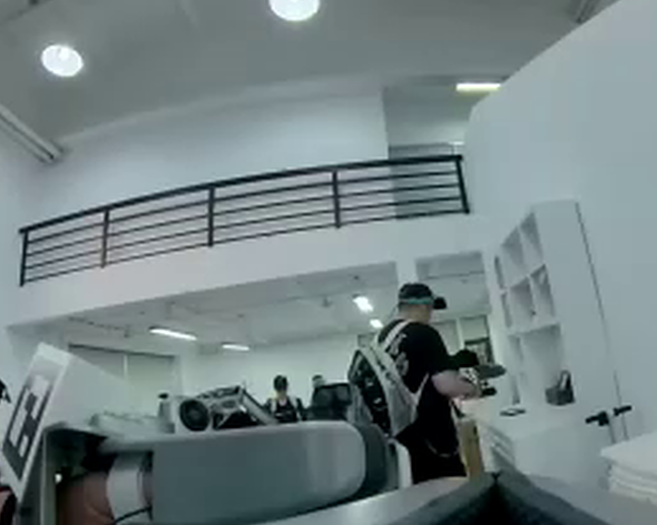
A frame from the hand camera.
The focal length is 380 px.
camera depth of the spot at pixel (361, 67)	485.0 cm
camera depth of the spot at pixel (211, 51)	529.8 cm
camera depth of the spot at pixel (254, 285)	467.3 cm
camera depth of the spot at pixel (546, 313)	178.0 cm
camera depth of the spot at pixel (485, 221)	356.1 cm
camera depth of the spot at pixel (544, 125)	205.3 cm
